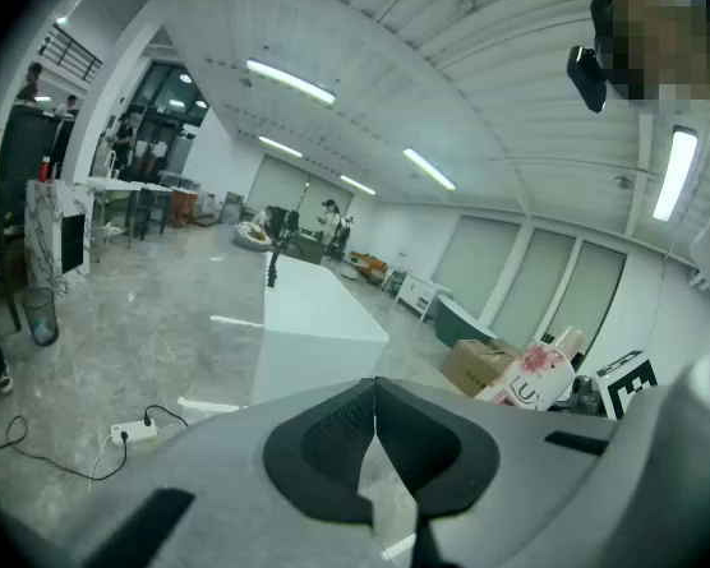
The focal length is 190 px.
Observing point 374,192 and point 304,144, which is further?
point 374,192

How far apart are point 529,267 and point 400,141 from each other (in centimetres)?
323.9

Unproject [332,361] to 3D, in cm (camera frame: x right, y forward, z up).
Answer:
(-12.4, 100.7, -42.4)

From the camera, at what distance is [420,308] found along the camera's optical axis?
3.944 metres

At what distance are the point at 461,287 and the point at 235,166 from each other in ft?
24.464

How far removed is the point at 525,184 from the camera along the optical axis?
218.4cm

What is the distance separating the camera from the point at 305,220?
6450 millimetres

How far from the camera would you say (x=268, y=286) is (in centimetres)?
120.5

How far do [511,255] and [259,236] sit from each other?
5281 millimetres

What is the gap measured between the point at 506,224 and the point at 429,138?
2311 mm

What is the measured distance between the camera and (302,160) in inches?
226.41

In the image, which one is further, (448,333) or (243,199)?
(243,199)

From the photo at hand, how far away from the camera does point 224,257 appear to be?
2.866 m

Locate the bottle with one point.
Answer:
(534, 374)

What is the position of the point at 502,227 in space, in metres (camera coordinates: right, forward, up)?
(2.991, 3.231, 1.155)

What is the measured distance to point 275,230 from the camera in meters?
5.245

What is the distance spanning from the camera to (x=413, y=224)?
17.865 feet

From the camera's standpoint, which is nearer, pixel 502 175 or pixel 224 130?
pixel 502 175
